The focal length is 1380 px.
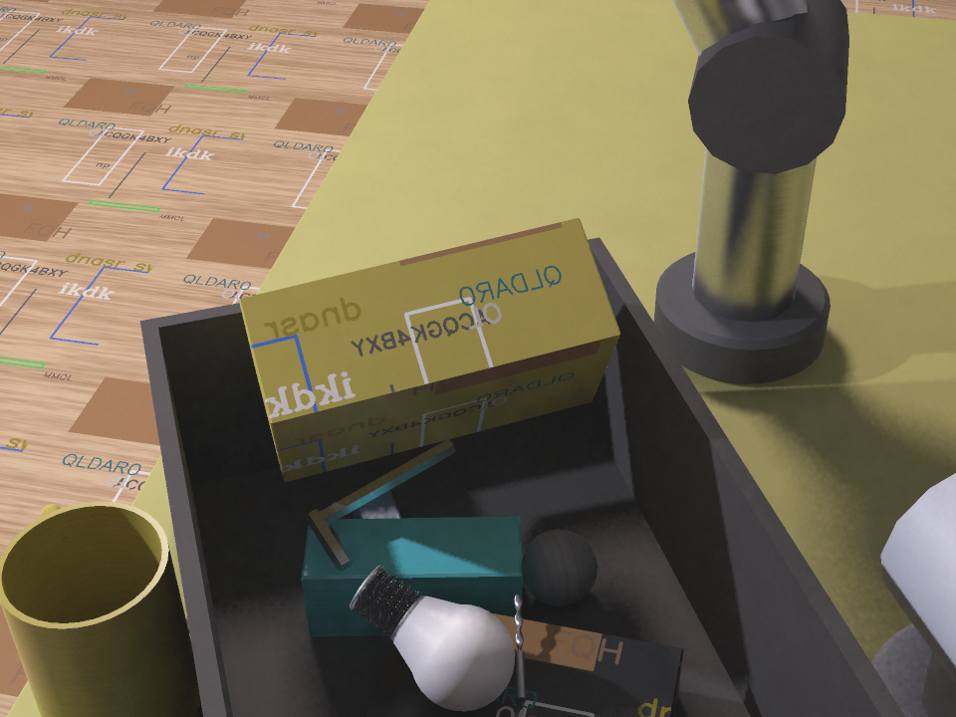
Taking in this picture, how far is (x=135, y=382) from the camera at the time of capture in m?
1.869

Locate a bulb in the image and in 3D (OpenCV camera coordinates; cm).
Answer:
(440,641), at (-1.7, 12.5, 60.8)

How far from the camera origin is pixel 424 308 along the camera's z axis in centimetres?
64.3

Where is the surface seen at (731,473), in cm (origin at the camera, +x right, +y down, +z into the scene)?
(11.7, 5.3, 63.6)

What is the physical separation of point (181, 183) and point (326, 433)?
169.4cm

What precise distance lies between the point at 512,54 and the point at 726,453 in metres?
0.666

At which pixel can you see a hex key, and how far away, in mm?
(365, 494), 700 mm

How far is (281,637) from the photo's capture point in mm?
715

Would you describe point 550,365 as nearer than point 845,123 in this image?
Yes

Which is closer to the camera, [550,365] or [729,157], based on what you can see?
[550,365]

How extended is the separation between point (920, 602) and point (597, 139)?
1.948 feet

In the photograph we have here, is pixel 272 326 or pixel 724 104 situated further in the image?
pixel 724 104

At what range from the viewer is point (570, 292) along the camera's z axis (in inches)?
25.63

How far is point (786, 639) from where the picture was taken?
0.609 metres

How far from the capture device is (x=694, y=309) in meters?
0.874

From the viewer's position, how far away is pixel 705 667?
695 millimetres

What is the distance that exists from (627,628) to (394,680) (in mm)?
136

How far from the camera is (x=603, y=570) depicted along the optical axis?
2.450 ft

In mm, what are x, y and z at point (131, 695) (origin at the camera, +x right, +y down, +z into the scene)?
(-159, 155, 633)
